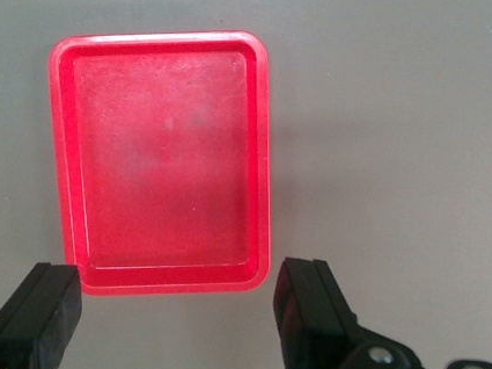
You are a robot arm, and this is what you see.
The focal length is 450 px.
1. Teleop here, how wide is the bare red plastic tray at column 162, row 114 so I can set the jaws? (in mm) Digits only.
264
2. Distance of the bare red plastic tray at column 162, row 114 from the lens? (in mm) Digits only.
574
